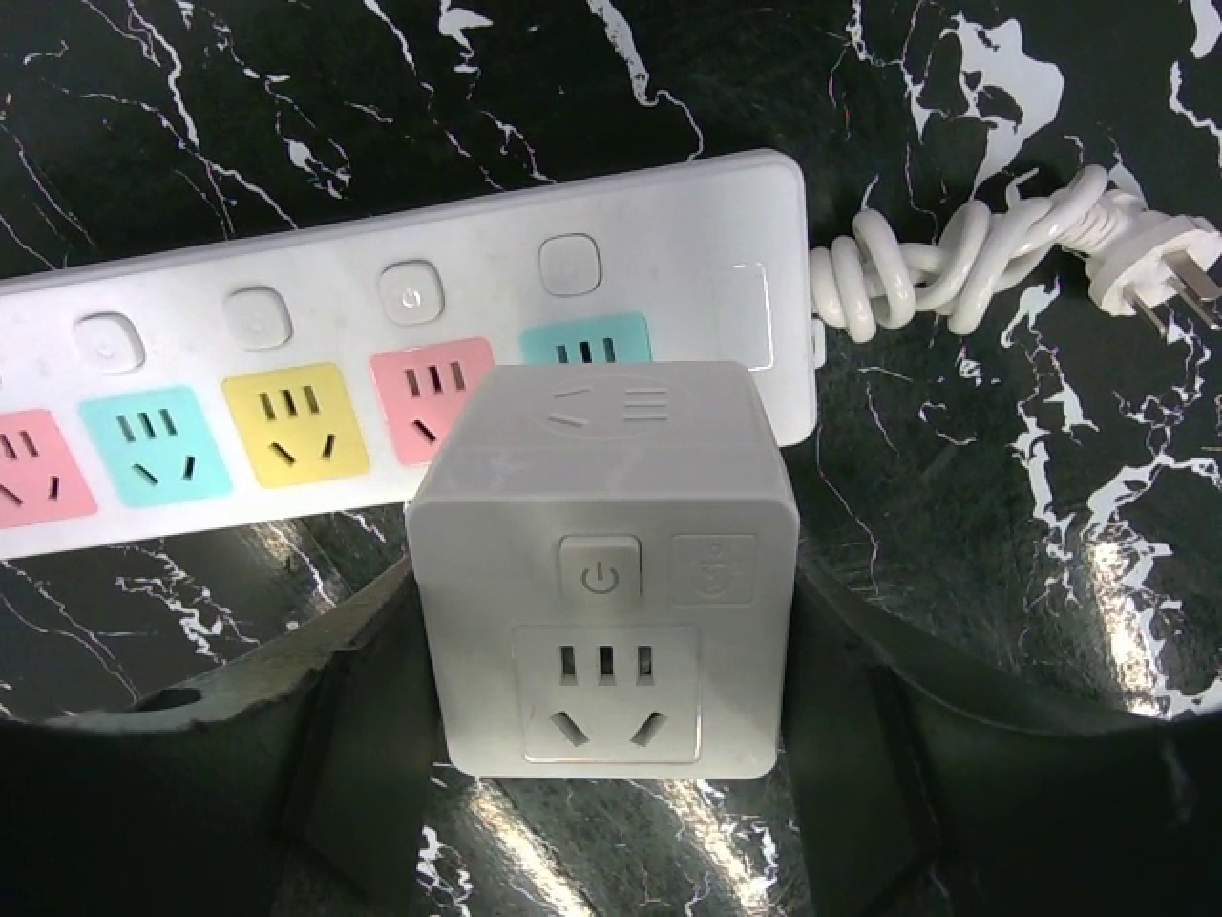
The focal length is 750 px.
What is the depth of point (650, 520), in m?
0.11
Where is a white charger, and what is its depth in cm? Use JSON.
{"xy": [604, 514], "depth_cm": 11.0}
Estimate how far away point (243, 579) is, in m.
0.26
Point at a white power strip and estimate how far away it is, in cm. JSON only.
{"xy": [277, 377], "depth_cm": 20.2}
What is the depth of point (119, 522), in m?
0.22
